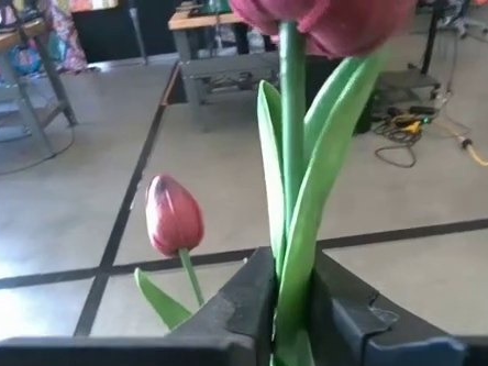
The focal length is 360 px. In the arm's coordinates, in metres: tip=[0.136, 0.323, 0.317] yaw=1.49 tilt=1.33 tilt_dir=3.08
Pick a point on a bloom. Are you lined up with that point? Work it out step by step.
Bloom: at (323, 22)
Spot straight below the gripper: (287, 263)
Gap right in the image ≈ 0.010 m
Gap up in the image ≈ 0.005 m
Image right, in the arm's axes = (cos(yaw), sin(yaw)) = (cos(1.49), sin(1.49)) = (0.081, 0.997)
Image up, in the arm's axes = (-sin(yaw), cos(yaw)) = (-0.997, 0.081)
Move = gap right × image right + gap up × image up = 0.010 × (0.081, 0.997) + 0.005 × (-0.997, 0.081) = (-0.004, 0.010) m
New position = tip + move = (0.136, 0.323) + (-0.004, 0.010) = (0.132, 0.333) m
Distance to move = √((-0.004)² + 0.010²) = 0.011 m
Lined up (within 0.02 m)? 0.011 < 0.02, so yes
